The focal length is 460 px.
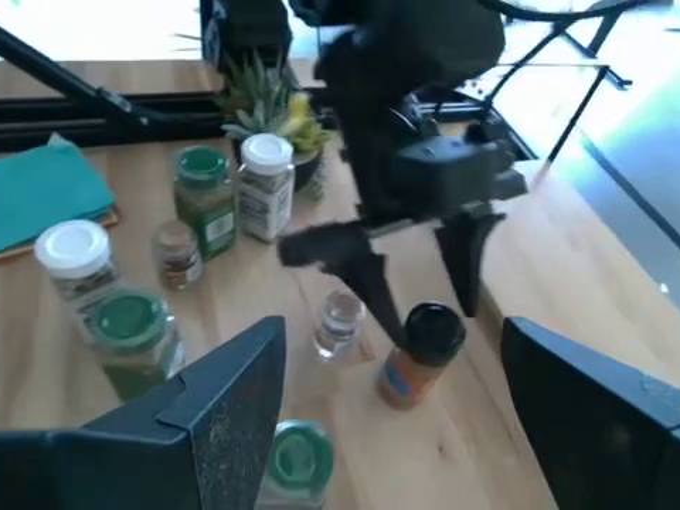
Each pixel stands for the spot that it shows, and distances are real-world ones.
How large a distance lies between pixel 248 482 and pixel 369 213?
240 mm

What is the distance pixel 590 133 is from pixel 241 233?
2.41 m

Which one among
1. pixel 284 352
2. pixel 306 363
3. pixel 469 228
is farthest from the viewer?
pixel 306 363

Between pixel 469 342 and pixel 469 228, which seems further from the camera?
pixel 469 342

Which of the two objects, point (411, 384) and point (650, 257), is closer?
point (411, 384)

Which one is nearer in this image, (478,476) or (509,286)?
(478,476)

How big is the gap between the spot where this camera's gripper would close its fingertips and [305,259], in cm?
16.5

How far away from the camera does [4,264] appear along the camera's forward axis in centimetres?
42.7

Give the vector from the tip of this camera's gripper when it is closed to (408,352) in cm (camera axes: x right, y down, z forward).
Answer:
(3.6, 5.1, 22.0)

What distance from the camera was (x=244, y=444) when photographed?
0.257 feet

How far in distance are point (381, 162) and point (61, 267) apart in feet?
0.73

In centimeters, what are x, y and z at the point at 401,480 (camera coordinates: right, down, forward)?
(4.9, 17.7, 35.6)

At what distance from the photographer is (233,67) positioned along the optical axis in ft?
1.67

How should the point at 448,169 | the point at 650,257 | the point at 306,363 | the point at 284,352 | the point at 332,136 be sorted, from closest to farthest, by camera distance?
the point at 284,352, the point at 448,169, the point at 306,363, the point at 332,136, the point at 650,257

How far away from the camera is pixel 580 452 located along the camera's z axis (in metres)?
0.07

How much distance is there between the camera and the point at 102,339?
0.29 m

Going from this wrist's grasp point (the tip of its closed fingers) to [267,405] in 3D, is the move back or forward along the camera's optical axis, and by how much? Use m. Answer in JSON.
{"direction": "back", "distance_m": 0.019}

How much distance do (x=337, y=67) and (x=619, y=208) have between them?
6.849 ft

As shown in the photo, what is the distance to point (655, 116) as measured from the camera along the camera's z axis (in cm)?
257.2

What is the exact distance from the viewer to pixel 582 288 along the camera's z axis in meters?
0.46

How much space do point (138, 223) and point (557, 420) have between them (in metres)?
0.47

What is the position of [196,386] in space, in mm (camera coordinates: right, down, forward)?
(-22, 20, 70)

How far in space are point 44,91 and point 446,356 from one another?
0.59m

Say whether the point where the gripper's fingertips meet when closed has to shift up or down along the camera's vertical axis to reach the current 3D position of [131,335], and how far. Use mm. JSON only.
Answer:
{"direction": "down", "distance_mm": 32}

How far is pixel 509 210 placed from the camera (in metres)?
0.52

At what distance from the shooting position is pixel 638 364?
1.339ft

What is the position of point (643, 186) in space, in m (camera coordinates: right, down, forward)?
(1.437, -0.325, 2.113)
